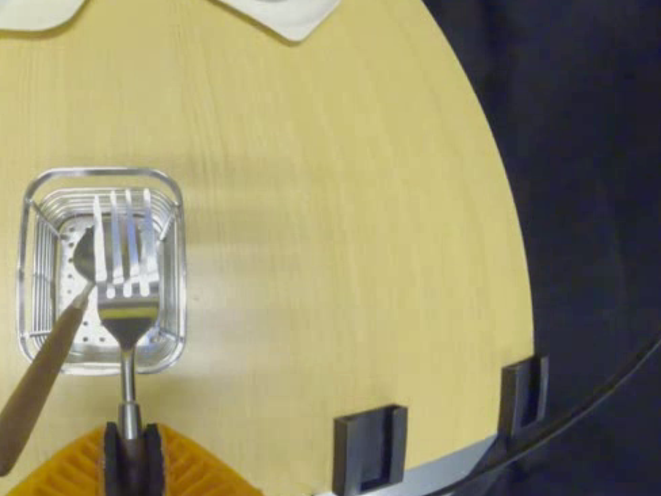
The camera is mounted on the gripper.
1. Estimate the camera's range to the point at (11, 378). Reply in plain English.
Looks like 8.4 in.
2. How far are the point at (22, 103) and the point at (11, 378) from each other? Reply in plain English.
Somewhere around 9.2 in.
3. Give me the range from the camera to the point at (363, 129). Reply in plain English.
14.1 in or so.
4. how far is it the point at (126, 156) to the point at (335, 178)
Reply in plain English.
About 6.2 in.
5. The point at (363, 129) to the point at (428, 106), how far? Reply in plain English.
It's about 3.6 in.
6. Depth of the point at (428, 106) from the viewer? Reply in plain English.
Looks like 15.6 in.
7. depth of the point at (22, 103)
Reply in plain English.
Maybe 9.7 in.
8. Need depth of the point at (214, 264) from the camera. Reply in plain English.
Estimated at 11.2 in.
